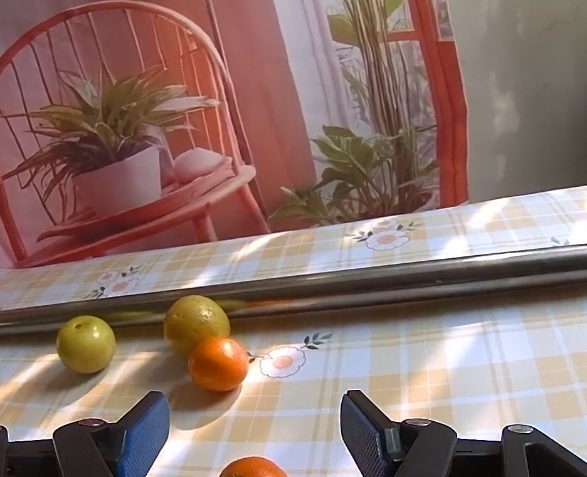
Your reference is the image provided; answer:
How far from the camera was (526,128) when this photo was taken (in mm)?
1261

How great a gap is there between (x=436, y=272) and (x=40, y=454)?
0.276 meters

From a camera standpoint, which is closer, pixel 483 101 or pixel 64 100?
pixel 64 100

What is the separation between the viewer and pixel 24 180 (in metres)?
0.624

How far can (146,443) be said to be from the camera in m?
0.109

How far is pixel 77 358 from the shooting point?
31.7 cm

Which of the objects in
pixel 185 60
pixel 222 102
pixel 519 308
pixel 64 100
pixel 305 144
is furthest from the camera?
pixel 305 144

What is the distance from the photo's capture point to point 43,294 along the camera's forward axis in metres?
0.483

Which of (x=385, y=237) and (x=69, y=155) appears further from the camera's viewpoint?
(x=69, y=155)

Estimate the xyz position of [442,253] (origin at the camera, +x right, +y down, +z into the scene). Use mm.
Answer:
(123, 11, 375)

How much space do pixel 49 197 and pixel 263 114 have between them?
371mm

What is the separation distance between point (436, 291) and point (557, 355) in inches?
3.76

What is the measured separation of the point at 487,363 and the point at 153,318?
25.1 centimetres

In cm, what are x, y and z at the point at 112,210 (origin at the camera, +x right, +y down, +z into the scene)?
(-28.3, -4.9, 70.1)

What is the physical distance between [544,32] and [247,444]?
135.5 centimetres

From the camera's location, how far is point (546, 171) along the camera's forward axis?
130.3 centimetres

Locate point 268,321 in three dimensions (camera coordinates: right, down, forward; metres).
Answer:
(-0.019, 0.062, 0.347)

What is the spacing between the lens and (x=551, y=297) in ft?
0.957

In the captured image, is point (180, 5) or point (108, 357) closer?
point (108, 357)

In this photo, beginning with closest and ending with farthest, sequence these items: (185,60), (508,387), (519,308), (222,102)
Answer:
(508,387) → (519,308) → (185,60) → (222,102)

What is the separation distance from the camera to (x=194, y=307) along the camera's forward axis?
0.310 metres

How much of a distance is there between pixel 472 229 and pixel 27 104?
0.605 metres

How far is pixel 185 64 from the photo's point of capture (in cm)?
67.5
